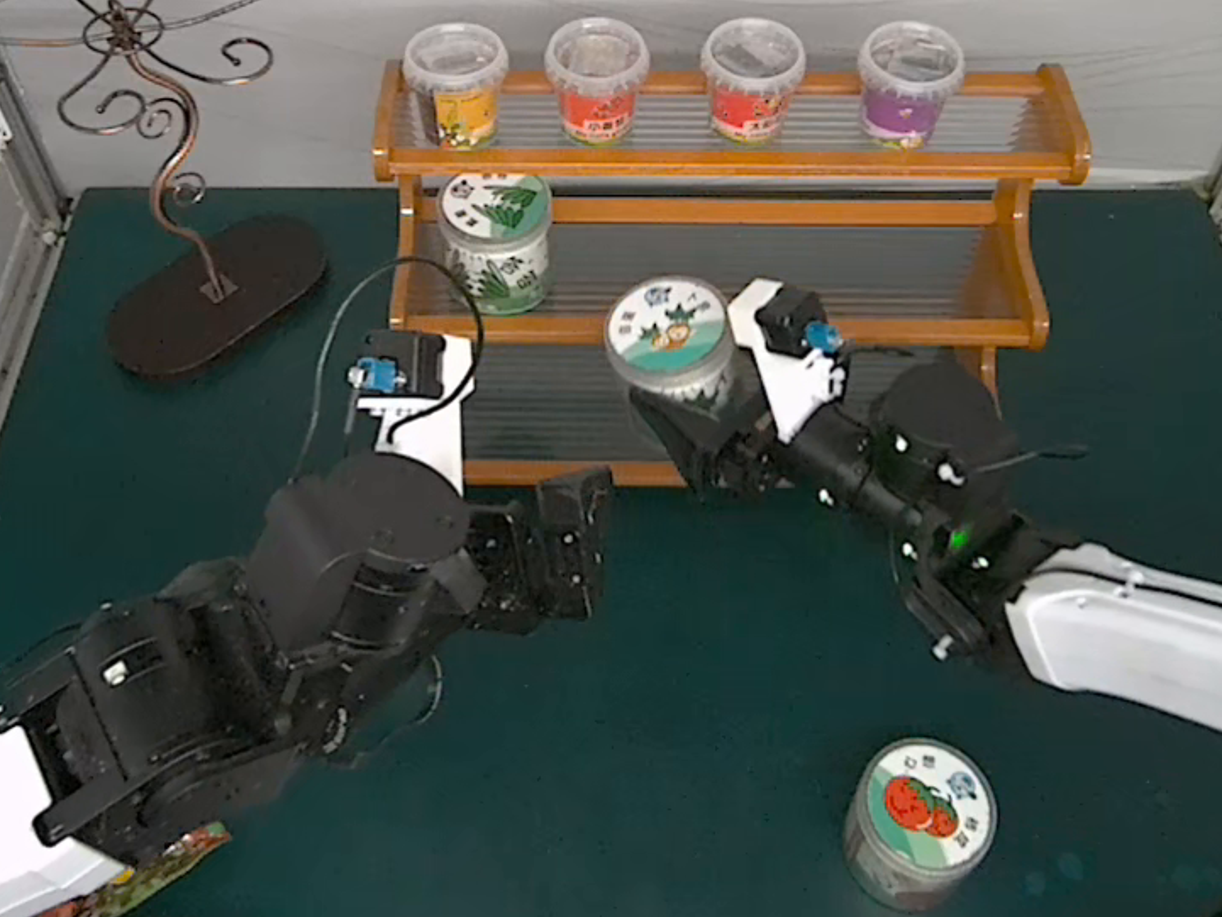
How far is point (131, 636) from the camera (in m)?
0.468
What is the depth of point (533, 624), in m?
0.573
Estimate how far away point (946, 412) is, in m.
0.658
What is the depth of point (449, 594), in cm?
47.3
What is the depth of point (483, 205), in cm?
90.9
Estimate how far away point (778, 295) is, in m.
0.706
